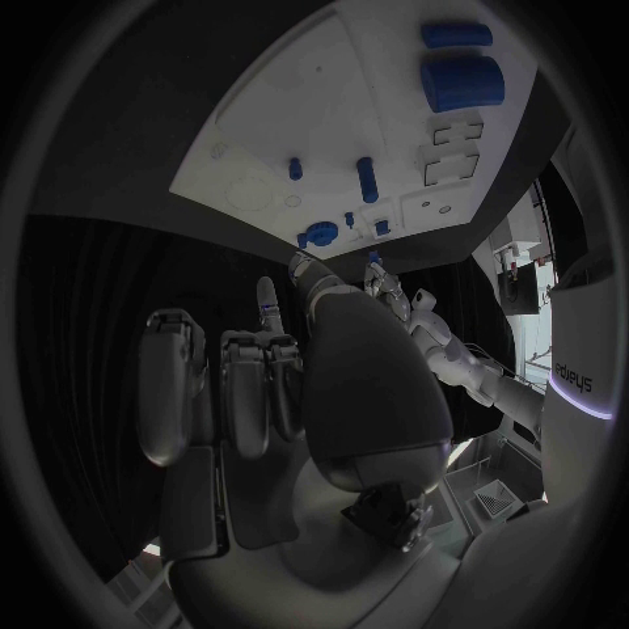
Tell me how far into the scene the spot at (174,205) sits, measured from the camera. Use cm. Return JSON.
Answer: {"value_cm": 18.2}
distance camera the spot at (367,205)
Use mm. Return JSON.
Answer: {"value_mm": 249}
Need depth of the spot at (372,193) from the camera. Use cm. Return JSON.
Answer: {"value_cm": 14.7}
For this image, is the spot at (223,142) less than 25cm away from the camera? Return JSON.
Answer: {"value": true}
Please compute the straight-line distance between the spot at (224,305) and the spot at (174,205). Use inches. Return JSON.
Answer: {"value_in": 23.8}
